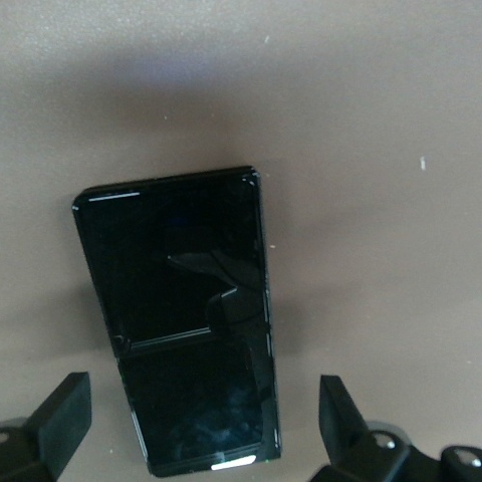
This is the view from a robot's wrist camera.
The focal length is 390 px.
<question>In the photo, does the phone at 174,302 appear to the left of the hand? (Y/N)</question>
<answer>Y.</answer>
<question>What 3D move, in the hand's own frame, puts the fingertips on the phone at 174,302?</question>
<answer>Left: 0.015 m; up: 0.034 m; forward: 0.005 m.</answer>
